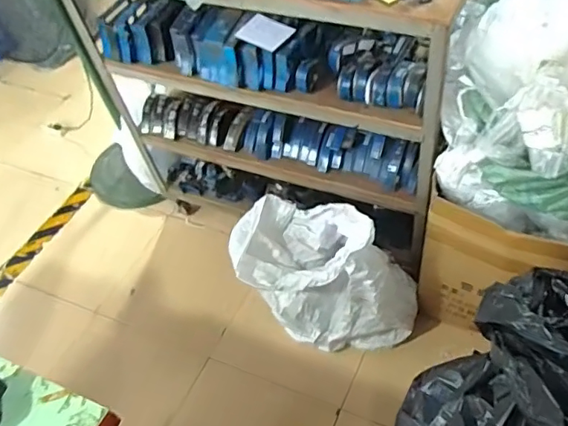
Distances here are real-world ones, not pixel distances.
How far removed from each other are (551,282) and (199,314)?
1.242 metres

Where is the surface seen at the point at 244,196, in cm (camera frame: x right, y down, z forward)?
(-14.1, -5.5, 203.1)

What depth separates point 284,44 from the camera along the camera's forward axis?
141.3 cm

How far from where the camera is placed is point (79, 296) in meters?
1.951

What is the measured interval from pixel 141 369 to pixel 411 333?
92.1 centimetres

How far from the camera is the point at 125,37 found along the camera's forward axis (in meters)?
1.639

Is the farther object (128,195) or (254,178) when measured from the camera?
(128,195)

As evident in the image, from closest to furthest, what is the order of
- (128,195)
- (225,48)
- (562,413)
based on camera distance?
(562,413), (225,48), (128,195)

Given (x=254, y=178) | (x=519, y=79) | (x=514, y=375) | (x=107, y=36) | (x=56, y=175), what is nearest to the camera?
(x=514, y=375)

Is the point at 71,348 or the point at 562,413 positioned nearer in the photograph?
the point at 562,413

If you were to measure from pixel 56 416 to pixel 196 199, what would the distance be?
1251 mm

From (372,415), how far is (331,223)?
62.0 cm

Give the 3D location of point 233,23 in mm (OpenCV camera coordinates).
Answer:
(-130, -519, 1495)

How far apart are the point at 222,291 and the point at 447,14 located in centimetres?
122.2

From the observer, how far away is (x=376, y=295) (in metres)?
1.368

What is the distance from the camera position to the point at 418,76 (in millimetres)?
1277

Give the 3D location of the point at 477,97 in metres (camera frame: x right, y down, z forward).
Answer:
(0.448, -0.263, 1.143)

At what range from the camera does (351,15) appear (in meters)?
1.167

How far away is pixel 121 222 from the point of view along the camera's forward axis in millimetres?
2185

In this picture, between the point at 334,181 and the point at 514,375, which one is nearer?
the point at 514,375

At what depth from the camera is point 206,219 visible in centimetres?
205.8

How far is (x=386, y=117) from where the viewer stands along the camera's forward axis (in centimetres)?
135.2

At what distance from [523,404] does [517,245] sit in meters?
0.637
